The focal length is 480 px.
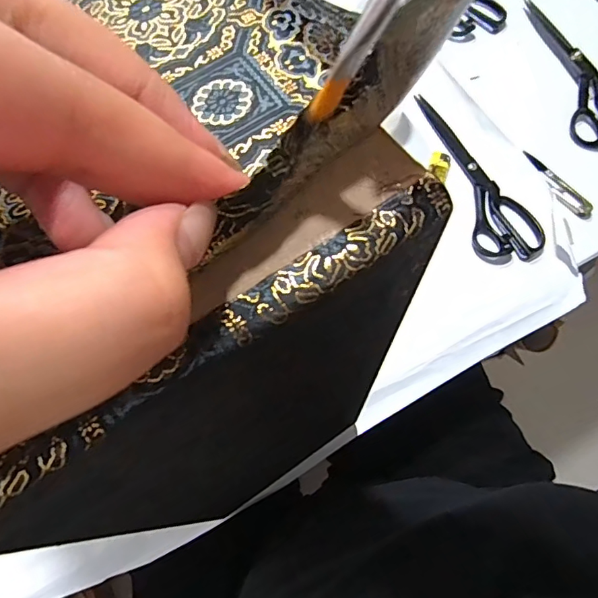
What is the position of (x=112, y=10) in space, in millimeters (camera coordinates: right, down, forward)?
(-59, -91, 153)

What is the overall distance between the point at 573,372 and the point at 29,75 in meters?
1.36

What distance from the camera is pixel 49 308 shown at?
62 mm

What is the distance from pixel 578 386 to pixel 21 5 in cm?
135.6

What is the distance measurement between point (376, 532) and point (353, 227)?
0.27 metres

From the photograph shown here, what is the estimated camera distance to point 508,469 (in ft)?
1.77

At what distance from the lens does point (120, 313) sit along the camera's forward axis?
0.07m

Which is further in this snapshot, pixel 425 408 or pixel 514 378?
pixel 514 378

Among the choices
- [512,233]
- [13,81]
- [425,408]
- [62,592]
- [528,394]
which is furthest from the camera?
[528,394]

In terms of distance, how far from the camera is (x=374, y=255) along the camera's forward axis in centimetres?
11.8

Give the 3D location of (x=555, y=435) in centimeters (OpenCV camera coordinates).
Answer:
(62.9, 33.5, 118.6)

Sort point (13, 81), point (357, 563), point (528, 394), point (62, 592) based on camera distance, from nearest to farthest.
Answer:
point (13, 81)
point (357, 563)
point (62, 592)
point (528, 394)

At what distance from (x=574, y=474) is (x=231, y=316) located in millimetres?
1297

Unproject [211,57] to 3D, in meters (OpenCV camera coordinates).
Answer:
(-0.026, -0.072, 0.144)

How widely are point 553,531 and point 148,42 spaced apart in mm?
274

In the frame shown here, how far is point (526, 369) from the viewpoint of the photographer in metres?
1.22

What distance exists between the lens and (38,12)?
0.297 ft

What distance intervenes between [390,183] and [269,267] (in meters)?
0.04

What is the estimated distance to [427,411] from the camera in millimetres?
575

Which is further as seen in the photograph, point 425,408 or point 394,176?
point 425,408

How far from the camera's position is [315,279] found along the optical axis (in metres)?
0.12

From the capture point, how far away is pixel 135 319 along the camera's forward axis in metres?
0.07

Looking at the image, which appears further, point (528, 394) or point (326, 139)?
point (528, 394)
